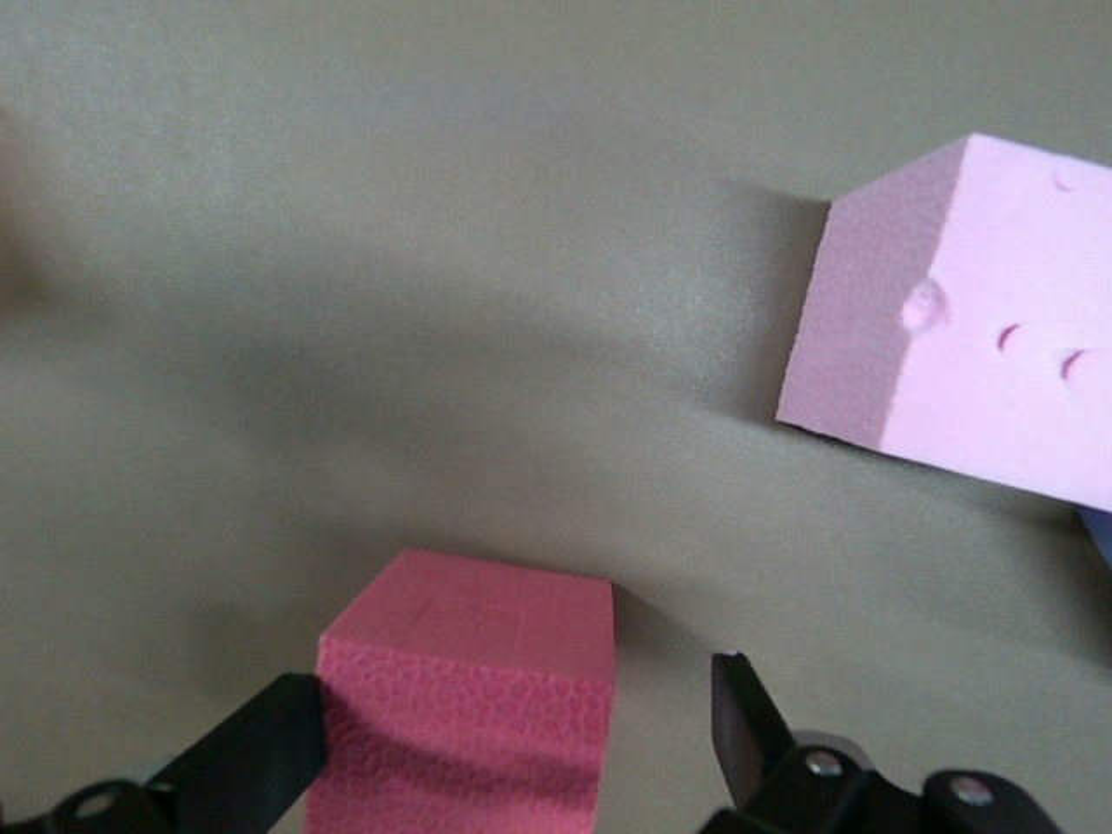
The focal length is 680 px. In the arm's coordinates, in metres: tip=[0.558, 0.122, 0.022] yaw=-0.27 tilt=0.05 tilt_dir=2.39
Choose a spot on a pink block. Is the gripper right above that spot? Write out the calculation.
Pink block: pixel (464, 669)
Going straight down, the gripper lands at: (515, 664)
Error right in the picture ≈ -0.006 m
Error up in the picture ≈ 0.015 m
Picture right, in the arm's axes = (cos(yaw), sin(yaw)) = (cos(-0.27), sin(-0.27)) = (0.964, -0.267)
Picture up, in the arm's axes = (-sin(yaw), cos(yaw)) = (0.267, 0.964)
Move = error right · picture right + error up · picture up = -0.006 · (0.964, -0.267) + 0.015 · (0.267, 0.964) = (-0.002, 0.016) m
Goal = tip + move = (0.558, 0.122) + (-0.002, 0.016) = (0.556, 0.138) m
Length of the move = √((-0.002)² + 0.016²) = 0.016 m
Lined up (within 0.02 m)? 0.016 < 0.02, so yes
